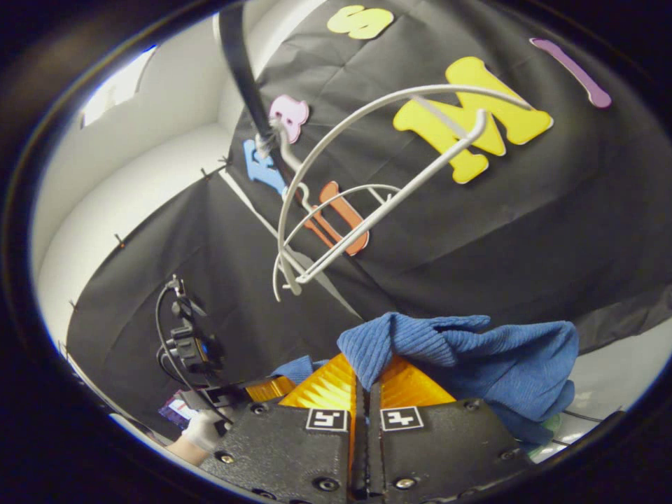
the spot at (226, 318) z-depth (inches) = 37.2
the spot at (218, 192) ↔ the spot at (437, 234) distance (inches) = 37.6
the spot at (449, 202) ↔ the spot at (226, 318) distance (inches) = 41.6
camera proximity the spot at (218, 192) vs the spot at (449, 202) = spot at (449, 202)
